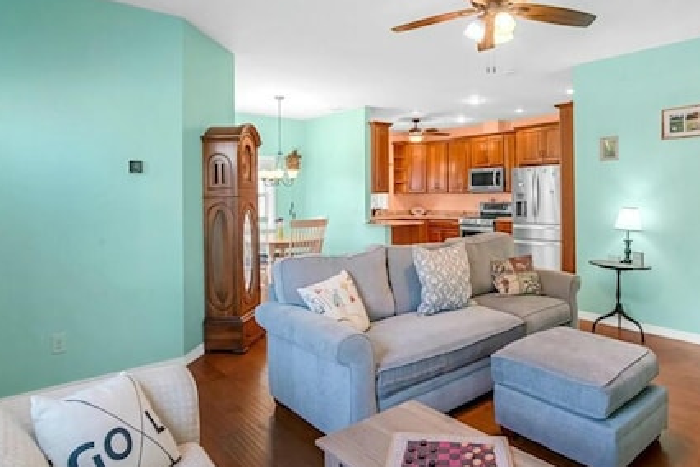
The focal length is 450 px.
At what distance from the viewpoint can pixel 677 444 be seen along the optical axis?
2.28 m

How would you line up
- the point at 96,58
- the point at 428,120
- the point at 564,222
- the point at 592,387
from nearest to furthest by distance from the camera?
the point at 592,387 → the point at 96,58 → the point at 564,222 → the point at 428,120

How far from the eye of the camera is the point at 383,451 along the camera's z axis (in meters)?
1.61

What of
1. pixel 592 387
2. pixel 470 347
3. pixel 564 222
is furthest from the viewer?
pixel 564 222

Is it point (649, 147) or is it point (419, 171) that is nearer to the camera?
point (649, 147)

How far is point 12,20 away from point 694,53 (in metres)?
5.11

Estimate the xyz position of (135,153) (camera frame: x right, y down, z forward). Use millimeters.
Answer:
(-1525, -599, 3446)

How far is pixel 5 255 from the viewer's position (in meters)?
3.09

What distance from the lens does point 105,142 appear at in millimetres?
3320

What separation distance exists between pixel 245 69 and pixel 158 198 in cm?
199

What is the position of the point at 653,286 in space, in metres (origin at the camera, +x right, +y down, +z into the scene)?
(2.86, 0.51, 3.90)

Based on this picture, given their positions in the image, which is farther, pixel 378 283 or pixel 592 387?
pixel 378 283

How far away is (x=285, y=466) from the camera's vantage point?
239cm

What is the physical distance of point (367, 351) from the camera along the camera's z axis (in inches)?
90.0

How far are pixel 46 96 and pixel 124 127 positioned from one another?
458mm

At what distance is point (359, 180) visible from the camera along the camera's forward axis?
6.94m

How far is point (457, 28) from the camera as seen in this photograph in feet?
11.2

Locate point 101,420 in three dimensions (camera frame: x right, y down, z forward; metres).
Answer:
(-0.70, 0.53, 1.45)

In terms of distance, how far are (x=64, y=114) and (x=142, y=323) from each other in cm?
153

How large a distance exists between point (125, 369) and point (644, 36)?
4.85m

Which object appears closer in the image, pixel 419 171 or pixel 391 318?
pixel 391 318

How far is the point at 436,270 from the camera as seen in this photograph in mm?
3146

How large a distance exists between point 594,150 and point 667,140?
703 mm
